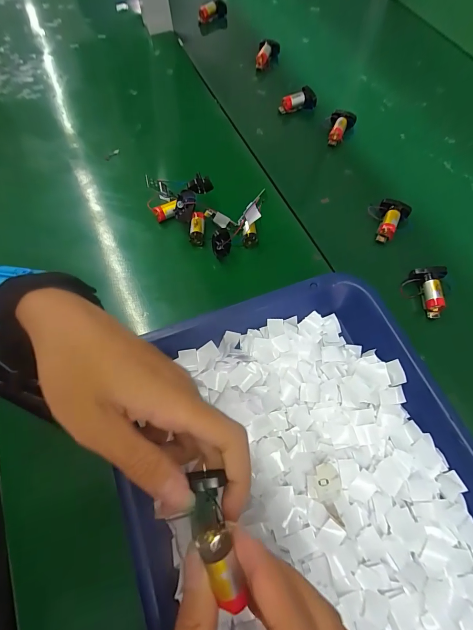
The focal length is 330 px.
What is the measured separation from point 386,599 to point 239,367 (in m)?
0.182

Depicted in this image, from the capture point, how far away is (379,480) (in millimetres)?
245

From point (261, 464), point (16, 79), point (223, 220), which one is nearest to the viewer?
point (261, 464)

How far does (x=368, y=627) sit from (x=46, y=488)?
0.343 metres

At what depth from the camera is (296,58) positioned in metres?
0.545

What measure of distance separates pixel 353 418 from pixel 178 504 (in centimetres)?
16.1

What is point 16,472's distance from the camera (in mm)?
363

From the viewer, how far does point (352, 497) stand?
24.0 cm

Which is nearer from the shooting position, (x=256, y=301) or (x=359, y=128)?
(x=256, y=301)

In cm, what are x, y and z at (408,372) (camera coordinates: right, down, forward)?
(14.2, 4.8, 26.9)

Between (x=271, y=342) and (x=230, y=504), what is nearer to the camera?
(x=230, y=504)

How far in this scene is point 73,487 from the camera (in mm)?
380

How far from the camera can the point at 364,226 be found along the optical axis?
15.04 inches

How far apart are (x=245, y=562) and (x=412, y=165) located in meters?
0.464

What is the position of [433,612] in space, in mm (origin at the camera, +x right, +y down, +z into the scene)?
(129, 195, 213)

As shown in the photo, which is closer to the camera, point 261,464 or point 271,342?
point 261,464

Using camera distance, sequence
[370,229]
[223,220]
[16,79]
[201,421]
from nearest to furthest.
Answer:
[201,421]
[223,220]
[370,229]
[16,79]

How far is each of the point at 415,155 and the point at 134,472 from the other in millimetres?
485

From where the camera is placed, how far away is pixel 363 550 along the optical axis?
8.79 inches

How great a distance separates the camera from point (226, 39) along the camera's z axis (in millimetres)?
608

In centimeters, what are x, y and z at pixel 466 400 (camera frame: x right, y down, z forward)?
(29.4, 10.9, 41.6)

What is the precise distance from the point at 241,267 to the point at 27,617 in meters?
0.423

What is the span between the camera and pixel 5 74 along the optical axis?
1.566 feet
